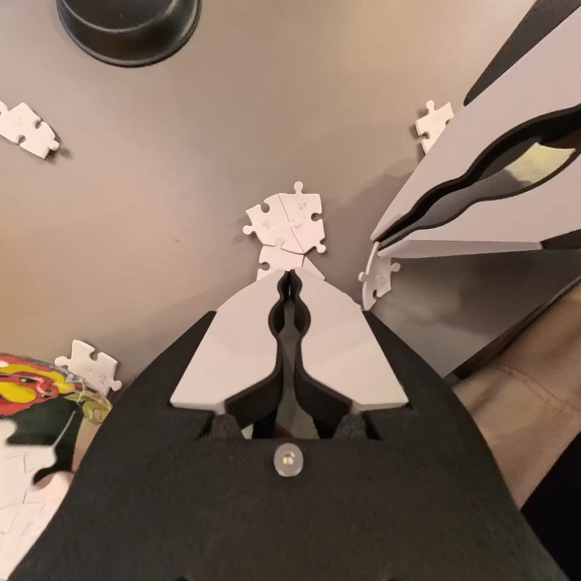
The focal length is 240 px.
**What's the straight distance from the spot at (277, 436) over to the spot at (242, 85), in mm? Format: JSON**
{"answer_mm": 226}

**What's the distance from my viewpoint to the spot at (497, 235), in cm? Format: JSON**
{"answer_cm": 9.2}

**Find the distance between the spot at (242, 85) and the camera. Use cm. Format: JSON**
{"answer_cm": 16.1}

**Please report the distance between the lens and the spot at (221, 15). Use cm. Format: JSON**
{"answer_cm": 16.3}

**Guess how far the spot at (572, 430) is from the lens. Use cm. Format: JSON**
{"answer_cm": 15.1}

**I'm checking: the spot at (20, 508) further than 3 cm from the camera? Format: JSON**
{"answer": true}

